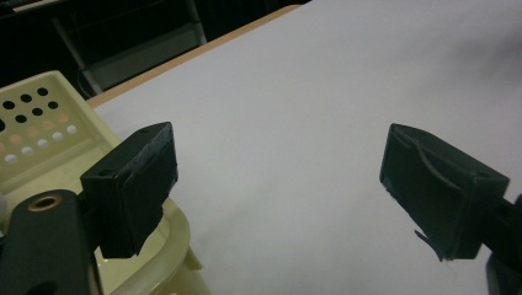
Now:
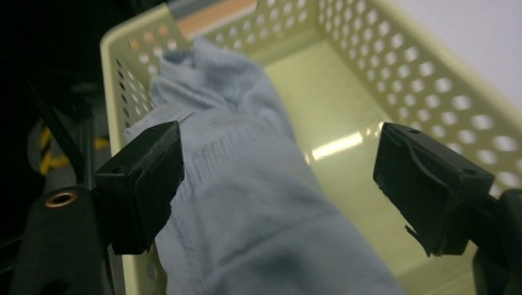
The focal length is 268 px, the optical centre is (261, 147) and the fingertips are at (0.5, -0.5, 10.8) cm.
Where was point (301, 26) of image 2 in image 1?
[74, 138]
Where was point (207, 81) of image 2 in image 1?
out of view
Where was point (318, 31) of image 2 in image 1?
[93, 140]
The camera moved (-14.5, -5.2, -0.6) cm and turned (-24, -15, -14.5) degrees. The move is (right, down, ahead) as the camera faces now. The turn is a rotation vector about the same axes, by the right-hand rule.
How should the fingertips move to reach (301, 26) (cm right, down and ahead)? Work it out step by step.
Match in image 1: (74, 138)
Lens distortion: small
With the camera's turn undone = (74, 138) rotated by (24, 15, 14.5) degrees = (169, -13)
Parallax in x = 169 − 301 = -132 px
Pixels from centre = 169 − 261 = -92 px
Depth = (focal length × move right − pixels from centre × move ahead) ÷ parallax = (268 × (-14.5) − (-92) × (-0.6)) ÷ (-132) = (-3886 − 55.2) ÷ (-132) = -3941.2 ÷ (-132) = 29.9 cm
Right of the camera = (x − centre x) × depth ÷ focal length = (301 − 261) × 29.9 ÷ 268 = 4.5 cm
Down from the camera = (y − centre y) × depth ÷ focal length = (26 − 147) × 29.9 ÷ 268 = -13.5 cm
Offset = (right, down, depth) − fingertips = (4.5, -13.5, 29.9) − (0.5, -0.5, 10.8) = (4.0, -13.0, 19.1) cm
Would the fingertips close on that exact spot? no
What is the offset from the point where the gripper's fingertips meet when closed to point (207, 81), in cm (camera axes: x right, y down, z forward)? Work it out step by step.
Match in image 1: out of view, so can't triangulate
Depth by eye ≈ 26.7 cm
Right of the camera = (x − centre x) × depth ÷ focal length = (207 − 261) × 26.7 ÷ 268 = -5.4 cm
Down from the camera = (y − centre y) × depth ÷ focal length = (81 − 147) × 26.7 ÷ 268 = -6.6 cm
Offset = (right, down, depth) − fingertips = (-5.4, -6.6, 26.7) − (0.5, -0.5, 10.8) = (-5.9, -6.1, 15.9) cm
Would the fingertips close on that exact spot? no
